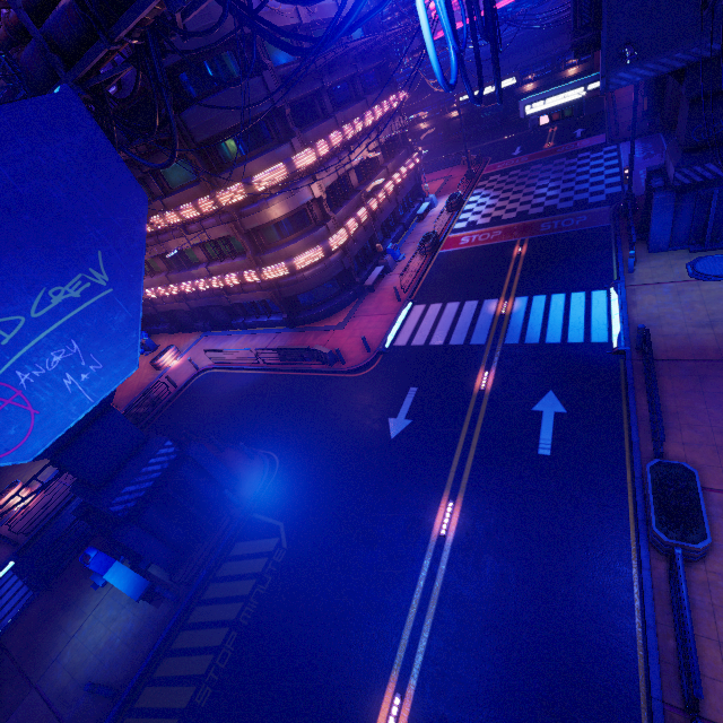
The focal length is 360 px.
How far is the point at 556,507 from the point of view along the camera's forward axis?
34.8 ft

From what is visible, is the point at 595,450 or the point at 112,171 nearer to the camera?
the point at 112,171

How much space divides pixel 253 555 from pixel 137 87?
1572cm

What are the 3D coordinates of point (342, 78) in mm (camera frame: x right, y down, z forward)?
(-1237, -18788, 24000)

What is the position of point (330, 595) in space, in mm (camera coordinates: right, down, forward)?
(-949, 7158, 11039)

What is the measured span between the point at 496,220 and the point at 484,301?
10.8 metres

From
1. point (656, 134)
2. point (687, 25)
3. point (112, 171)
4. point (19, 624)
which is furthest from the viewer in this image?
point (656, 134)

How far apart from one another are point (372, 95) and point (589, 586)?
3136 centimetres

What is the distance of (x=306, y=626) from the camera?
34.9ft

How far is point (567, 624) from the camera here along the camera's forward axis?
859 centimetres

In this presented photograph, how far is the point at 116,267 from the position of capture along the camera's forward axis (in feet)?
31.8

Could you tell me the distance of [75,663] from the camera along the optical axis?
12188 mm

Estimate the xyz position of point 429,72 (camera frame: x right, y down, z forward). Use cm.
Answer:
(946, -3997, 5006)

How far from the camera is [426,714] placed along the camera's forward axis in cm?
830

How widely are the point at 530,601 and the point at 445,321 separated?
1338cm

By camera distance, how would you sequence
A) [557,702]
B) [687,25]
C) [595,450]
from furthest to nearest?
1. [687,25]
2. [595,450]
3. [557,702]

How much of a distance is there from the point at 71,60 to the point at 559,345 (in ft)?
62.6

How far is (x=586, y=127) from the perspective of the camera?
36.0 metres

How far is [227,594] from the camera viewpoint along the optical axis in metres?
12.3

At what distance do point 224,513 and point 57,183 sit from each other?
1227 centimetres

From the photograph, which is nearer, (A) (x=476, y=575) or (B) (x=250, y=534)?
(A) (x=476, y=575)

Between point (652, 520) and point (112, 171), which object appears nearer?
point (652, 520)

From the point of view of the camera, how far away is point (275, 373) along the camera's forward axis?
72.4 ft
